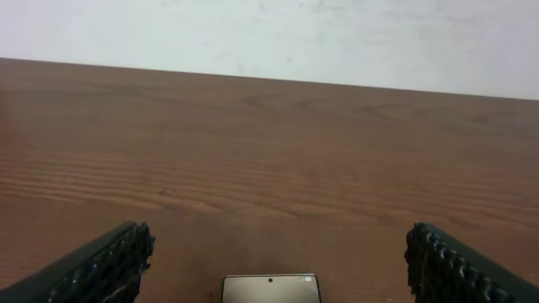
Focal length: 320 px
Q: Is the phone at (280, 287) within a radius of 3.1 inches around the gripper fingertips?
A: no
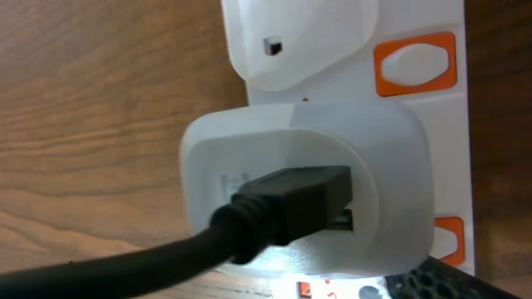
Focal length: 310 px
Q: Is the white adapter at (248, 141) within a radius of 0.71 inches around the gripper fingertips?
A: no
